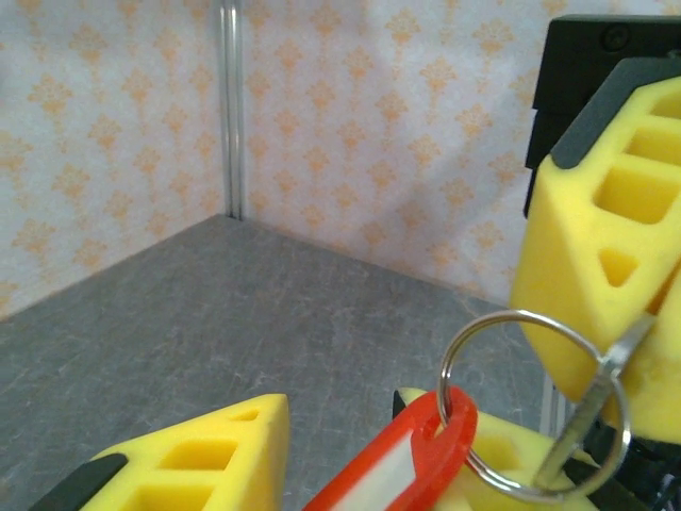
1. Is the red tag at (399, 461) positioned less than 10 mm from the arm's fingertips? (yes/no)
no
